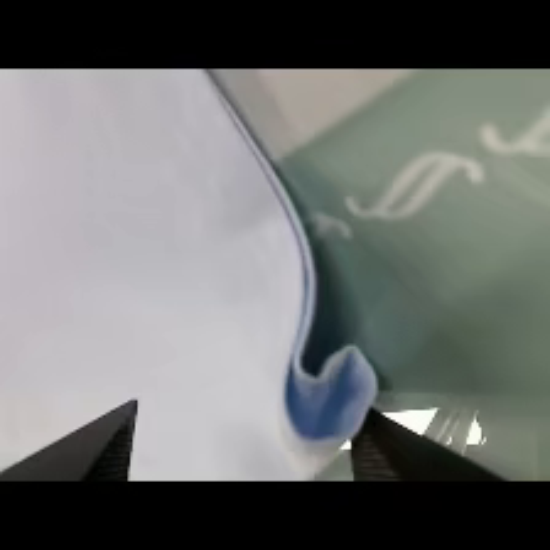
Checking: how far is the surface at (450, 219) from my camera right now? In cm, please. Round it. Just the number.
13

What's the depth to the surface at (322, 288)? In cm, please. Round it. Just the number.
16

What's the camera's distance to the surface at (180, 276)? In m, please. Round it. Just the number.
0.19

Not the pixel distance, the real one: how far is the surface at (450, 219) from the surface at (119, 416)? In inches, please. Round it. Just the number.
4

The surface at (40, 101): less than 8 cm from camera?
No.

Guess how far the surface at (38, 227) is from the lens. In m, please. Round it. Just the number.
0.23

